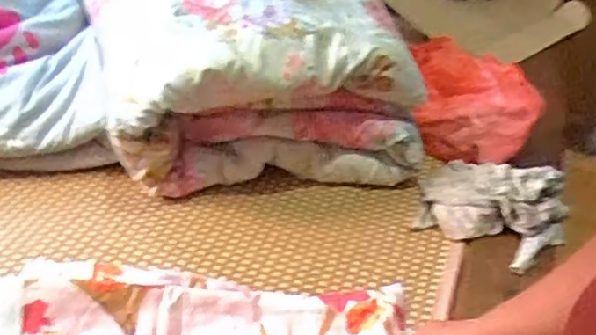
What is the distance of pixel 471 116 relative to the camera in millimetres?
954

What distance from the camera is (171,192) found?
0.833m

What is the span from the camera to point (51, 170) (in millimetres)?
839

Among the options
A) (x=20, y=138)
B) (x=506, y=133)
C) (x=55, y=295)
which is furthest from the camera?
(x=506, y=133)

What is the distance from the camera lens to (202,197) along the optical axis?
2.766 feet

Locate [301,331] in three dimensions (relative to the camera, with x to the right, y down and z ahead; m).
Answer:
(0.003, 0.172, 0.644)

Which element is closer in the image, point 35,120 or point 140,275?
point 140,275

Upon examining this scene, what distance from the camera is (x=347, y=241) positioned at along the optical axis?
2.713 feet

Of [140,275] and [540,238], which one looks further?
[540,238]

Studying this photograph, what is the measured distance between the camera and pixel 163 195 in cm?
82.9

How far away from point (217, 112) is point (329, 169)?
181 mm

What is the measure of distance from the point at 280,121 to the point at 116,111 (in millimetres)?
230

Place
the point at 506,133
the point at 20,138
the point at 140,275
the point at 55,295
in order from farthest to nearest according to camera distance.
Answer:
1. the point at 506,133
2. the point at 20,138
3. the point at 140,275
4. the point at 55,295

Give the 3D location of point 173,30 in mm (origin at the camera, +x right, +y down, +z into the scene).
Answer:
(-162, -178, 766)

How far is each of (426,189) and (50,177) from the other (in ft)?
1.762

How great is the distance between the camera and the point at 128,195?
83.1cm

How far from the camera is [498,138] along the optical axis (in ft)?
3.024

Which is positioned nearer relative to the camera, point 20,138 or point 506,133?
point 20,138

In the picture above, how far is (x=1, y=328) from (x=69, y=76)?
0.393 meters

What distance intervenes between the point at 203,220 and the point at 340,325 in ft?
0.859

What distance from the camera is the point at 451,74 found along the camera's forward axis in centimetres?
97.6

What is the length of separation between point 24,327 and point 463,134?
0.673 meters

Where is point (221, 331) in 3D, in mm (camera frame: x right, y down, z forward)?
(-78, 167, 621)
